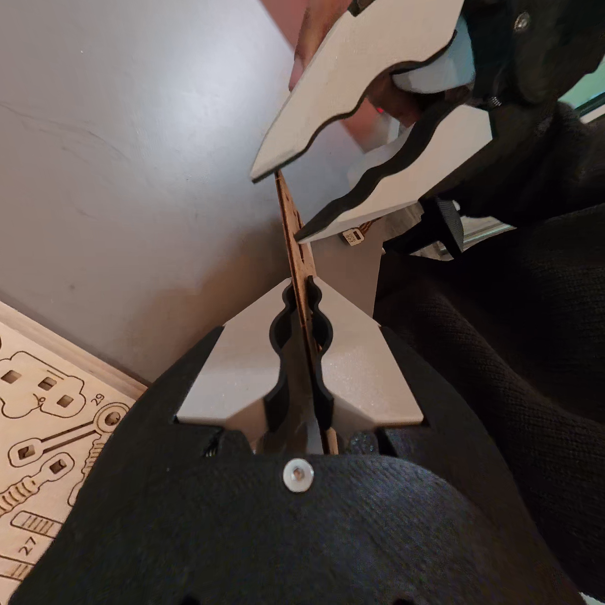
Give me the depth of the thin wooden part sheet @ (288,209). Answer in a sentence. Along the camera's viewing axis, the thin wooden part sheet @ (288,209) is 0.133 metres out.
How far away does the surface at (324,269) sit from the point where this was shot? Answer in a sentence. From the lens, the surface at (324,269) is about 0.223 metres away.
The surface at (81,60) or the surface at (467,299), which one's closer? Answer in a sentence. Of the surface at (81,60) and the surface at (467,299), the one nearer the lens is the surface at (81,60).
Say which is nearer to the lens: the surface at (266,244) or the surface at (432,124). Answer in a sentence. Comparing the surface at (266,244) with the surface at (432,124), the nearer to the camera is the surface at (432,124).
Please compare the surface at (456,54) and the surface at (139,50) and say which is nearer to the camera. Answer in a sentence. Measured from the camera, the closer of the surface at (456,54) and the surface at (139,50) is the surface at (456,54).
